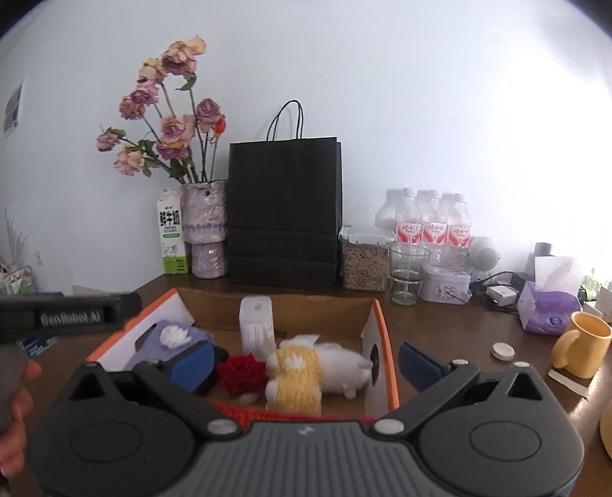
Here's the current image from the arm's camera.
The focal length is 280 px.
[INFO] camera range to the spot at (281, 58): 57 centimetres.
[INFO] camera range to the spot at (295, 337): 40 centimetres.
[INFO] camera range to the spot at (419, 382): 11 centimetres.
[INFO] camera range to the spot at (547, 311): 39 centimetres.
